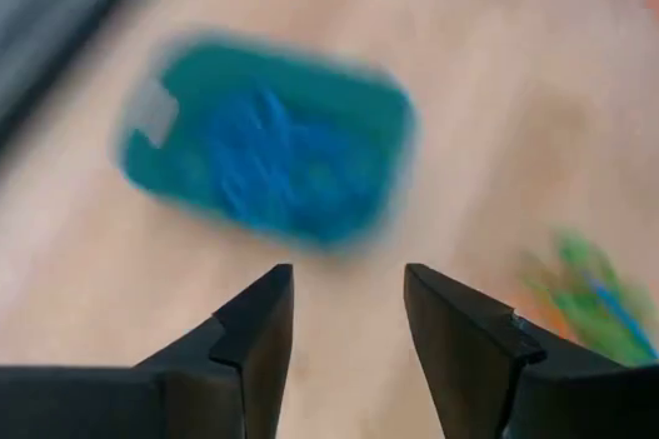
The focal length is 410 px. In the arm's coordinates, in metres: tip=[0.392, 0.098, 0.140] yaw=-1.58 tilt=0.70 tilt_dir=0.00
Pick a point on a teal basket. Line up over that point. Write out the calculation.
Teal basket: pixel (347, 96)
Going straight down, the gripper lands at: (333, 330)
Offset right in the picture ≈ 0.010 m
Offset up in the picture ≈ 0.131 m
Picture right, in the arm's axes = (cos(yaw), sin(yaw)) = (cos(-1.58), sin(-1.58)) = (-0.009, -1.000)
Picture up, in the arm's axes = (-sin(yaw), cos(yaw)) = (1.000, -0.009)
Move = offset right × picture right + offset up × picture up = 0.010 × (-0.009, -1.000) + 0.131 × (1.000, -0.009) = (0.131, -0.011) m
Target = tip + move = (0.392, 0.098) + (0.131, -0.011) = (0.523, 0.087) m
Distance to move = √(0.131² + (-0.011)²) = 0.131 m
Lined up before the move (within 0.02 m)? 0.131 ≥ 0.02, so no
